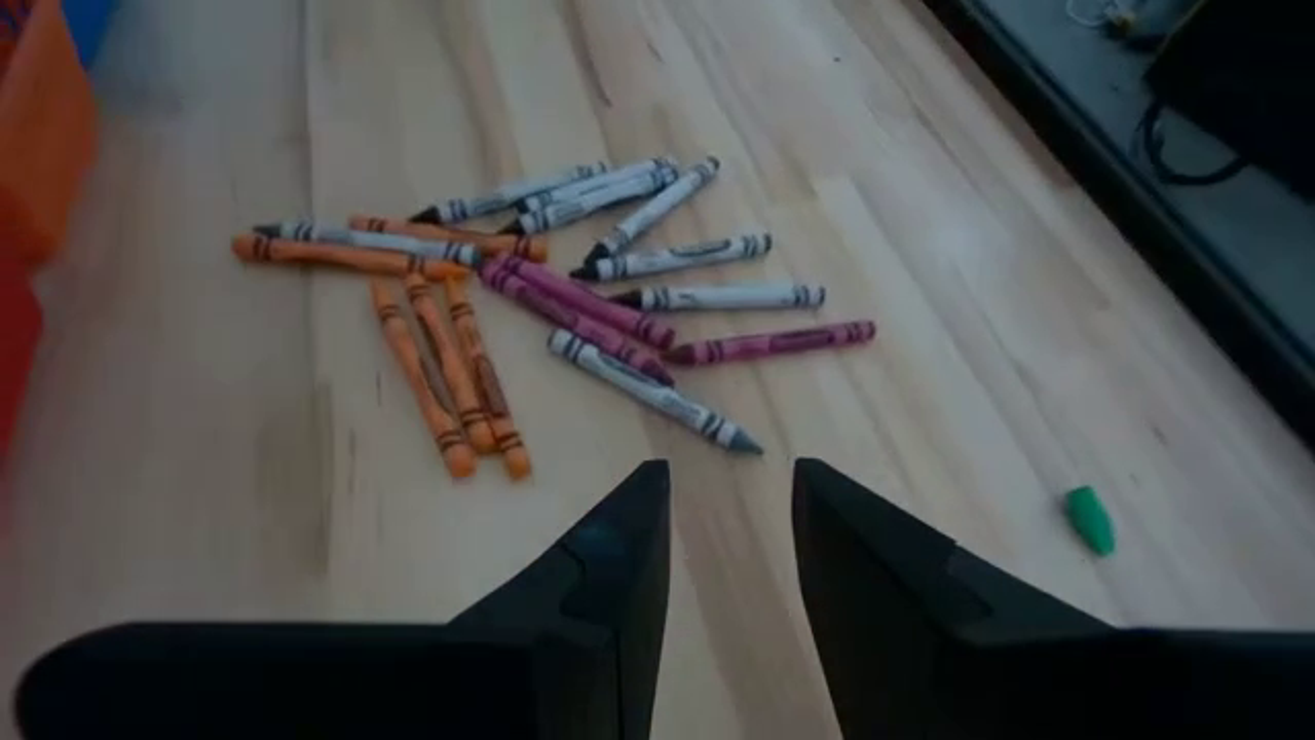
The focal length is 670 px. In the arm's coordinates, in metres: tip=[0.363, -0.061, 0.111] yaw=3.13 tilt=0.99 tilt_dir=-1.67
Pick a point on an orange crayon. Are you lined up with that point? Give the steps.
Orange crayon: at (459, 455)
Where the gripper would land if lowered straight down: (647, 658)
Gap right in the picture: about -0.066 m
Gap up in the picture: about 0.060 m
Picture right, in the arm's axes = (cos(yaw), sin(yaw)) = (cos(3.13), sin(3.13)) = (-1.000, 0.012)
Picture up, in the arm's axes = (-sin(yaw), cos(yaw)) = (-0.012, -1.000)
Move = gap right * picture right + gap up * picture up = -0.066 * (-1.000, 0.012) + 0.060 * (-0.012, -1.000) = (0.065, -0.061) m
New position = tip + move = (0.363, -0.061) + (0.065, -0.061) = (0.428, -0.122) m
Length of the move = sqrt(0.065^2 + (-0.061)^2) = 0.089 m
Lined up (within 0.02 m)? 0.089 >= 0.02, so no
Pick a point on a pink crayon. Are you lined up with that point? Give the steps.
Pink crayon: at (596, 331)
Where the gripper would land if lowered straight down: (647, 658)
Gap right in the picture: about -0.022 m
Gap up in the picture: about 0.117 m
Picture right, in the arm's axes = (cos(yaw), sin(yaw)) = (cos(3.13), sin(3.13)) = (-1.000, 0.012)
Picture up, in the arm's axes = (-sin(yaw), cos(yaw)) = (-0.012, -1.000)
Move = gap right * picture right + gap up * picture up = -0.022 * (-1.000, 0.012) + 0.117 * (-0.012, -1.000) = (0.021, -0.117) m
New position = tip + move = (0.363, -0.061) + (0.021, -0.117) = (0.384, -0.178) m
Length of the move = sqrt(0.021^2 + (-0.117)^2) = 0.119 m
Lined up (within 0.02 m)? 0.119 >= 0.02, so no
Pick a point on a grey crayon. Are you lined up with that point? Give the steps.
Grey crayon: at (701, 173)
Where the gripper would land if lowered straight down: (647, 658)
Gap right in the picture: about 0.022 m
Gap up in the picture: about 0.218 m
Picture right, in the arm's axes = (cos(yaw), sin(yaw)) = (cos(3.13), sin(3.13)) = (-1.000, 0.012)
Picture up, in the arm's axes = (-sin(yaw), cos(yaw)) = (-0.012, -1.000)
Move = gap right * picture right + gap up * picture up = 0.022 * (-1.000, 0.012) + 0.218 * (-0.012, -1.000) = (-0.025, -0.218) m
New position = tip + move = (0.363, -0.061) + (-0.025, -0.218) = (0.338, -0.279) m
Length of the move = sqrt((-0.025)^2 + (-0.218)^2) = 0.219 m
Lined up (within 0.02 m)? 0.219 >= 0.02, so no
